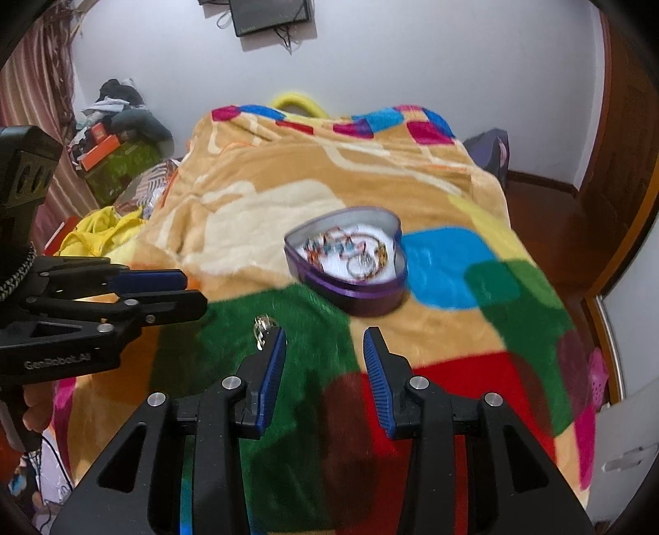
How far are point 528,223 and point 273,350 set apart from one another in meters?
1.514

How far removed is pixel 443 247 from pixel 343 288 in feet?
0.381

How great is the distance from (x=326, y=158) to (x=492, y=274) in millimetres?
267

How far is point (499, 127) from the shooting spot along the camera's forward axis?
1049 millimetres

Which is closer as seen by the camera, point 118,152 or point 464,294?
point 464,294

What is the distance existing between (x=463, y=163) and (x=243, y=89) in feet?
4.250

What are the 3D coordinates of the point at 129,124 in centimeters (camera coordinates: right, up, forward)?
(-120.5, 93.6, 105.6)

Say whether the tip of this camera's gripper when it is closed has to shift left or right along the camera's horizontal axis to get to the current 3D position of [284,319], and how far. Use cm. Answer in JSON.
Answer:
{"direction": "left", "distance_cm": 2.8}

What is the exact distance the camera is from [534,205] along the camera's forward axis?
111.9cm

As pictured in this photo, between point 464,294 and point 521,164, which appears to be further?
point 521,164

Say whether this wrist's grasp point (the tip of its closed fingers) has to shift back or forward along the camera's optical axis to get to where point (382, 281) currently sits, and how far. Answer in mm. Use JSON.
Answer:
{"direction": "forward", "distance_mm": 34}

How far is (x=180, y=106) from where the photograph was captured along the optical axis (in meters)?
1.213

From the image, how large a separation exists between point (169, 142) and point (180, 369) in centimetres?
188.8

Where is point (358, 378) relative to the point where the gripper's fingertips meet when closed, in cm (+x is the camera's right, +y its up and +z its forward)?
(2.2, -2.9, 1.7)

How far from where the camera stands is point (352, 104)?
3.834ft

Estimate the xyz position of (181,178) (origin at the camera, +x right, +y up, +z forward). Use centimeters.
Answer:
(-35.8, 24.1, 55.2)

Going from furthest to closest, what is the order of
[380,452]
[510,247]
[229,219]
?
[229,219], [510,247], [380,452]

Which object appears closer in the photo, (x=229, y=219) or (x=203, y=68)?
(x=229, y=219)

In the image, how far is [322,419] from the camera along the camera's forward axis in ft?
0.430

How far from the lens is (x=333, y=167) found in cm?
32.6

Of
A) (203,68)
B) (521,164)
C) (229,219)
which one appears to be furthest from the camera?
(521,164)

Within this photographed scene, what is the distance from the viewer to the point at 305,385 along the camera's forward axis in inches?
5.86

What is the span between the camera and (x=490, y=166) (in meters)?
1.002

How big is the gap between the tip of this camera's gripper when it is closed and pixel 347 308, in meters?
0.052

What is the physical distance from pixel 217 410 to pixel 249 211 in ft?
0.906

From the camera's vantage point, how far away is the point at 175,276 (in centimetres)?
16.1

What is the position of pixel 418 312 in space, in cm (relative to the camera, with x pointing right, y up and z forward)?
(7.1, -2.9, 17.5)
